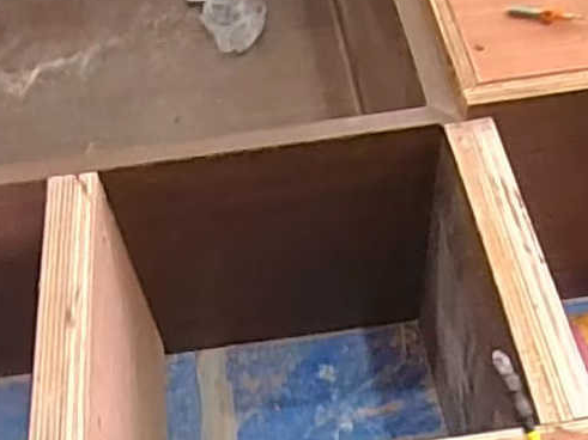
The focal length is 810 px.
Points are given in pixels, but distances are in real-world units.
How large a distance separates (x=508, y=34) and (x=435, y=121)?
10.0 centimetres

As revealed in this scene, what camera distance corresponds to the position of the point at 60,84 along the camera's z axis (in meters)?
1.128

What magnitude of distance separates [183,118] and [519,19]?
51.9 centimetres

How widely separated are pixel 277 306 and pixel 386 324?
0.127 m

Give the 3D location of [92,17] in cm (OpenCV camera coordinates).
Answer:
(-30.3, -30.6, 121.9)

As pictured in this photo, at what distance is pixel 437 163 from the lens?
2.293 ft

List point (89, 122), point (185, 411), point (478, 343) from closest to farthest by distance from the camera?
1. point (478, 343)
2. point (185, 411)
3. point (89, 122)

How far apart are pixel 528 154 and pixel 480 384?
0.191 metres

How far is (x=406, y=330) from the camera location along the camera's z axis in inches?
35.72

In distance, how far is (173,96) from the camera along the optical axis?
110.8 centimetres

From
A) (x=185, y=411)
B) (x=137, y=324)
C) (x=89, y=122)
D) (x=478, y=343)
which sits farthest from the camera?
(x=89, y=122)

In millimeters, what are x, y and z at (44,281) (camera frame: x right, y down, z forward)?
(-183, 45, 592)

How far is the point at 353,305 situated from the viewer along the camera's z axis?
35.18 inches

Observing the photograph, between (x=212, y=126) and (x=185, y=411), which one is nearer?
(x=185, y=411)

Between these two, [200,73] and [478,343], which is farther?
[200,73]

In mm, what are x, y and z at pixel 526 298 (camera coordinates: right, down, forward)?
(160, 54, 563)

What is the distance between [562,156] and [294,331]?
1.209ft

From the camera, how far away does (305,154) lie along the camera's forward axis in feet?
2.245

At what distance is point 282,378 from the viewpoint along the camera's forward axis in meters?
0.883

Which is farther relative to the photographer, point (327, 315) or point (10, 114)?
point (10, 114)

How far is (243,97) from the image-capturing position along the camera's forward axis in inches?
43.32

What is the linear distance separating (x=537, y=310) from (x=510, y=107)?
174 mm

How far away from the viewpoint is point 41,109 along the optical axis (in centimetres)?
110.0
